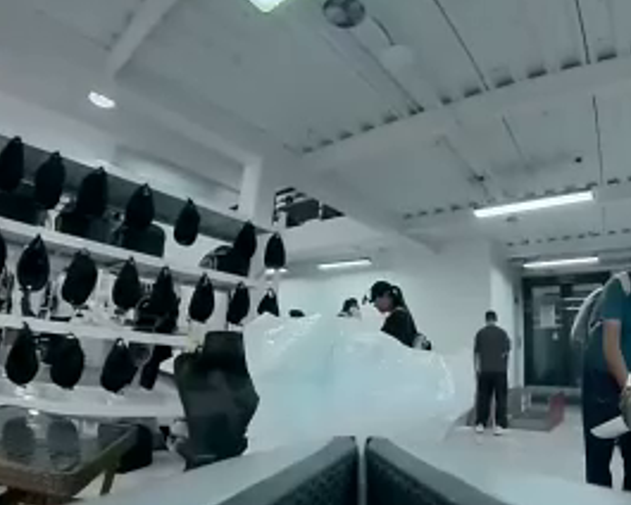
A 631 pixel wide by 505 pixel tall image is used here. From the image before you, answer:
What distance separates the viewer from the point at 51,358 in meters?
1.49

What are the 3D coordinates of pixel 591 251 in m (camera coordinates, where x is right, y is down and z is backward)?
(3.883, -0.033, -4.249)

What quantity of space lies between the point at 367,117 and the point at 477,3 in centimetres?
136.9

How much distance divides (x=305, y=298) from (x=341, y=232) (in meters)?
1.47

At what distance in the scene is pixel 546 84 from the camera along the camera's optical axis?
2055 millimetres

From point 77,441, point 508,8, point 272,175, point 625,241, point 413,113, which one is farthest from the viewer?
point 625,241

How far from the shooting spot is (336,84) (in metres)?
2.58

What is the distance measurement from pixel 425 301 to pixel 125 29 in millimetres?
4527

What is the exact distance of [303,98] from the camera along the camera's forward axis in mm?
2785

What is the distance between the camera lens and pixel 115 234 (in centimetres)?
199.6

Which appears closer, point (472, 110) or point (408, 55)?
point (408, 55)

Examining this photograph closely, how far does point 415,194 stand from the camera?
4.18 metres

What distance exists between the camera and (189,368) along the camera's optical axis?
1.51 metres

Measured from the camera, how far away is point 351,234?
206.39 inches

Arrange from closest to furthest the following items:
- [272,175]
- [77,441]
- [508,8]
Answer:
[77,441] < [508,8] < [272,175]

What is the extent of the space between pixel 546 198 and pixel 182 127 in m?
3.32

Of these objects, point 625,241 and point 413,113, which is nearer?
point 413,113

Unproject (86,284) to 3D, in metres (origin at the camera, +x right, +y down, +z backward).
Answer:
(-1.104, 0.149, -1.613)

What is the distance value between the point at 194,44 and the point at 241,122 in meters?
0.93

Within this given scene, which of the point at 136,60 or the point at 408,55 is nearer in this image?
the point at 408,55

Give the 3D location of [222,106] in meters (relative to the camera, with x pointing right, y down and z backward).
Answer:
(-0.808, -1.251, -2.966)

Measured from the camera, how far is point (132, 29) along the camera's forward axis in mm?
1969

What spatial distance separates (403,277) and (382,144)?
2547 mm
